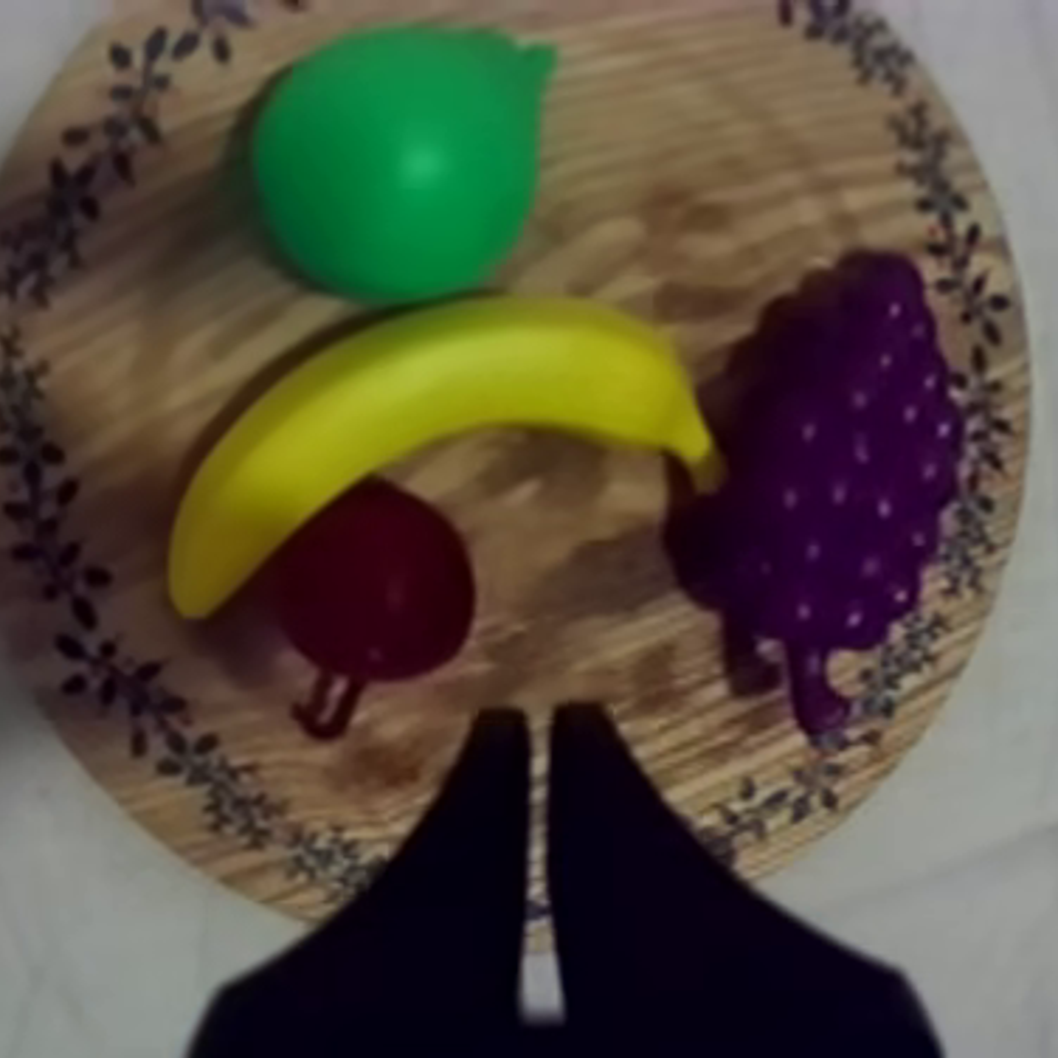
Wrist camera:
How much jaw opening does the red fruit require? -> ~5.0 centimeters
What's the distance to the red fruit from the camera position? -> ~26.3 centimeters
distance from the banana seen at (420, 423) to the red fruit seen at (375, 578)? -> ~3.9 centimeters
